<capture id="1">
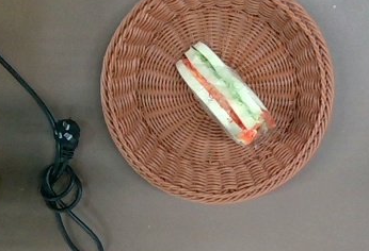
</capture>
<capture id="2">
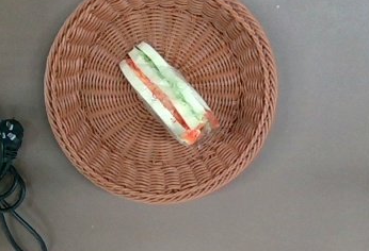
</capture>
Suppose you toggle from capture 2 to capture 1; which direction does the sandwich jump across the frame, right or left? Right
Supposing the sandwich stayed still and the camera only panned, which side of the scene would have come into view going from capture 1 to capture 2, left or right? Right
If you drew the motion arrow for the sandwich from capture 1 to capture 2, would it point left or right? Left
